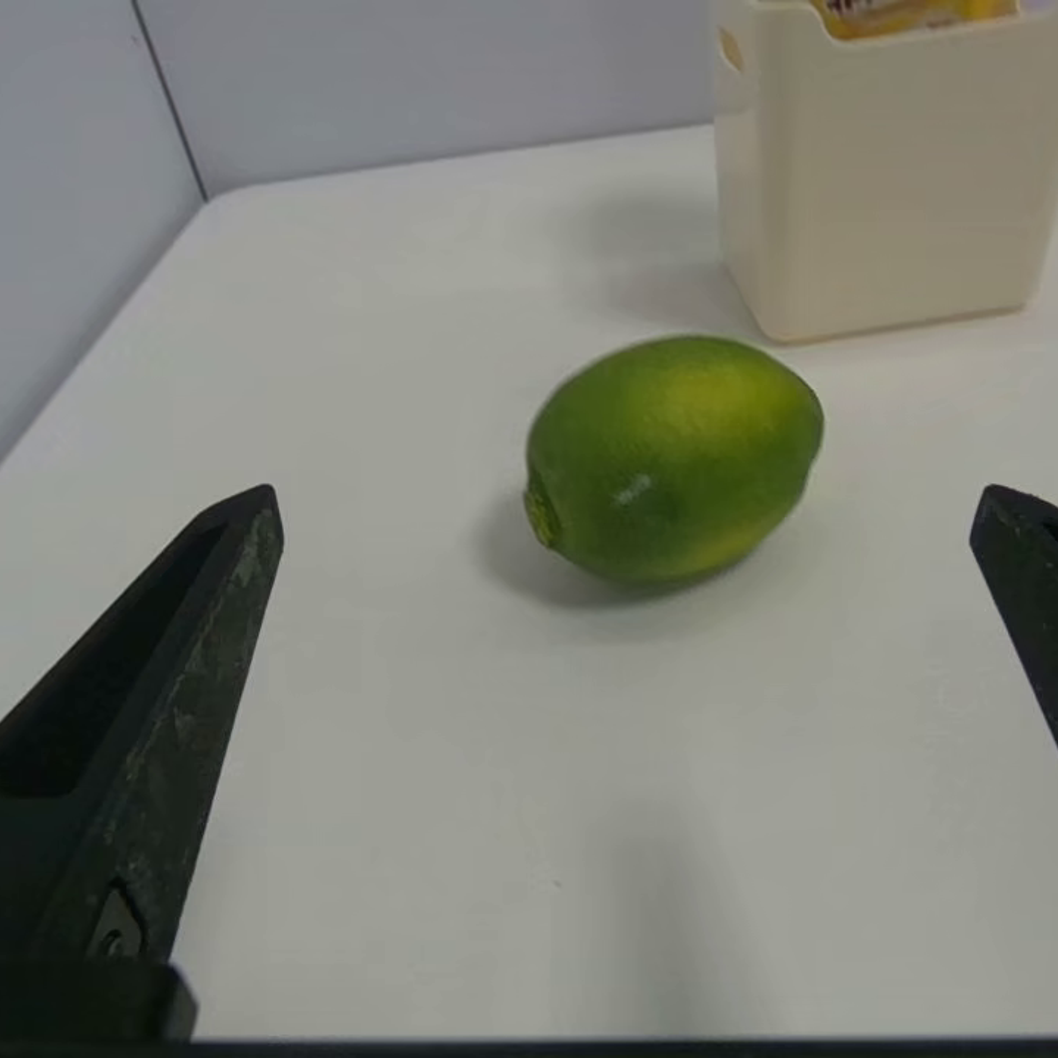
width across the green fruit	8.1 cm
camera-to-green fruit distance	25.5 cm
